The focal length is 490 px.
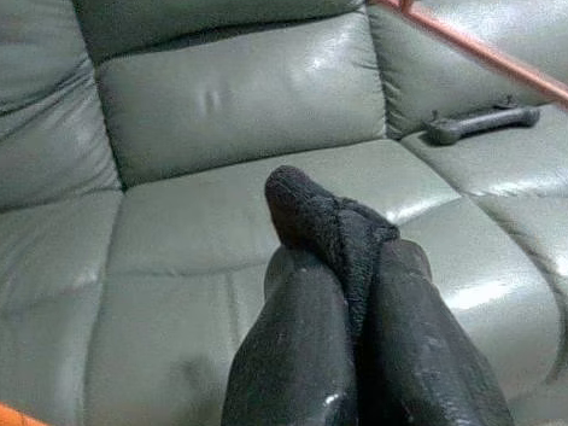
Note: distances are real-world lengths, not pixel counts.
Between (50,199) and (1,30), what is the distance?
28.2cm

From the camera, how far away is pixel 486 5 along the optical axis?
93.5cm

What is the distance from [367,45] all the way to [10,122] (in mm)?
648

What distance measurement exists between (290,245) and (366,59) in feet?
2.986

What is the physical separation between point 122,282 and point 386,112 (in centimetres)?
58.3

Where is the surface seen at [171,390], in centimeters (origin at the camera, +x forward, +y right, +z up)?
(50.1, -11.3, -18.0)

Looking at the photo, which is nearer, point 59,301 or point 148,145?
point 59,301

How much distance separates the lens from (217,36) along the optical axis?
0.912 m

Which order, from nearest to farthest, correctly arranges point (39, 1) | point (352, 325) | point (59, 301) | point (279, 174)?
point (352, 325)
point (279, 174)
point (59, 301)
point (39, 1)

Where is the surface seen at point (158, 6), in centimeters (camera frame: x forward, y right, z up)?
(86.8, -21.6, 35.6)

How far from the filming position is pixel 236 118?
88.2 cm

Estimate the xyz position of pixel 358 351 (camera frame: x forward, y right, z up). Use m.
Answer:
(0.070, 0.011, -0.020)

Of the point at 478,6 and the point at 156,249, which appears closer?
the point at 156,249

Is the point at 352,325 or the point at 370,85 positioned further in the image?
the point at 370,85

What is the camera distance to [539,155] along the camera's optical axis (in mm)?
790

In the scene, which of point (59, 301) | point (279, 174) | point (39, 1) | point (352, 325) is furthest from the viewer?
point (39, 1)

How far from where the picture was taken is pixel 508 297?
0.547 metres

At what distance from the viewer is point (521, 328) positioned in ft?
1.773

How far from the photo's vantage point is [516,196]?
2.317ft

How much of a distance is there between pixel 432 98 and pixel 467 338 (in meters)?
0.930

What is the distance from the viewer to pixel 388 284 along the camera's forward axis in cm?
7.2

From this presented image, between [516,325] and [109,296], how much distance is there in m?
0.491

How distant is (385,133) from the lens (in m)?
0.954
